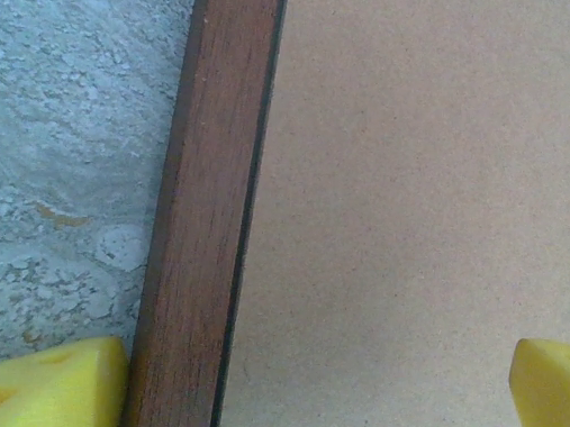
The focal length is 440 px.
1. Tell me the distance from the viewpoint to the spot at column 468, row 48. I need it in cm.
14.3 centimetres
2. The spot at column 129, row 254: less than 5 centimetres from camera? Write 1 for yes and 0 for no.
0
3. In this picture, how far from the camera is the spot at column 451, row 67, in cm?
14.0 centimetres
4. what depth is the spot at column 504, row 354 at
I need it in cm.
15.4 centimetres
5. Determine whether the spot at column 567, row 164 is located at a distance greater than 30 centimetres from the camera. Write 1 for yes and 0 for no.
0
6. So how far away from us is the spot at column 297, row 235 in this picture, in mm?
117 millimetres
